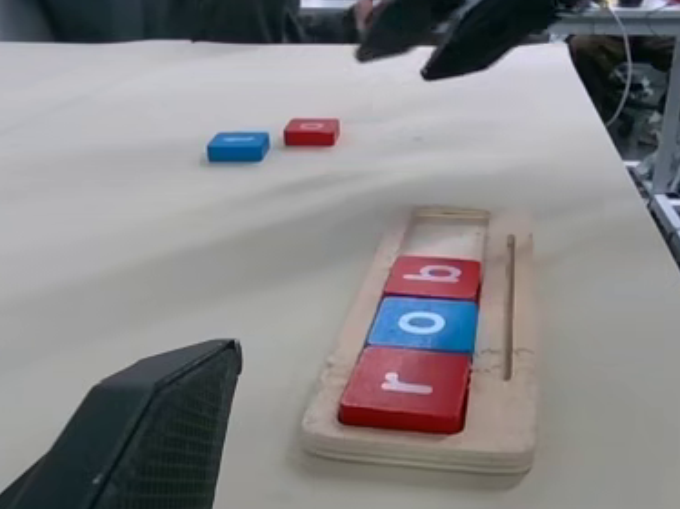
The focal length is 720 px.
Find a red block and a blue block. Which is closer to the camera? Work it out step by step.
Red block: at (404, 391), depth ≈ 18.2 cm
Blue block: at (420, 324), depth ≈ 21.2 cm
Compare the depths: 18.2 < 21.2
Closer to the camera: red block
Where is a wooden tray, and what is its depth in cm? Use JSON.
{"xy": [497, 439], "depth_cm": 17.3}
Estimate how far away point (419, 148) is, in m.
0.408
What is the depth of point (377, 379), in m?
0.187
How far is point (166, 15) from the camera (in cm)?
91.2
